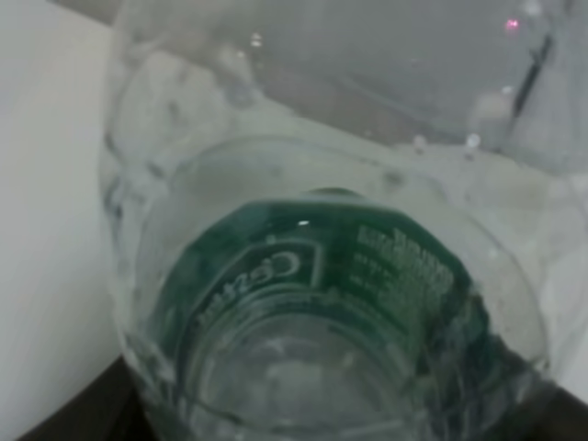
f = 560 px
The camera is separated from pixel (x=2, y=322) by 18 centimeters.
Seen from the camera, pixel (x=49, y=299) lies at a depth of 18 centimeters.
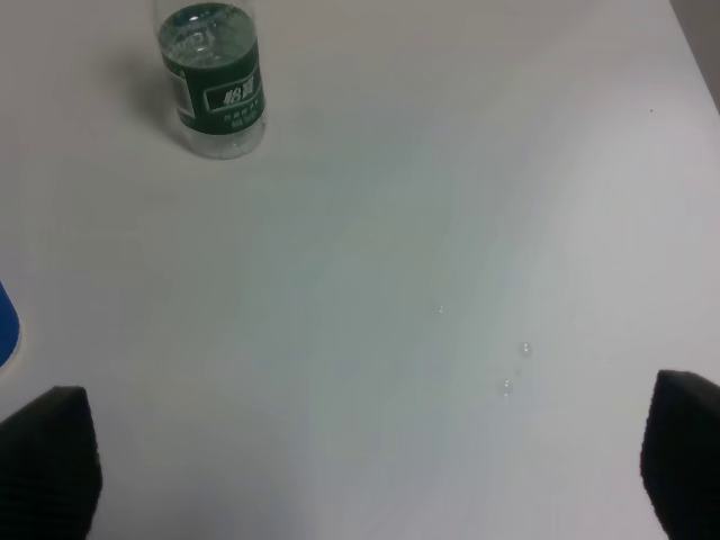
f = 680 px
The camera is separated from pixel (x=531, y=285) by 40 centimeters.
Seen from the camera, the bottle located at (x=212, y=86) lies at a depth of 39 centimeters.
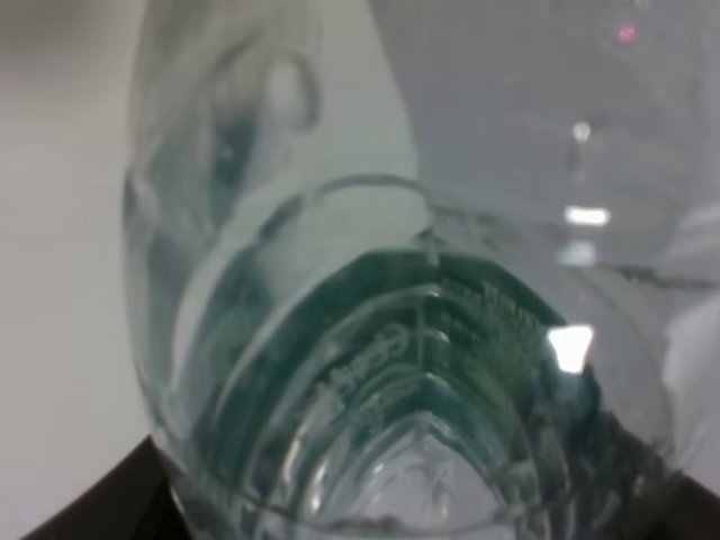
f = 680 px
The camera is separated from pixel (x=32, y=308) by 24 centimeters.
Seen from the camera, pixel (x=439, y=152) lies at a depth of 29 centimeters.
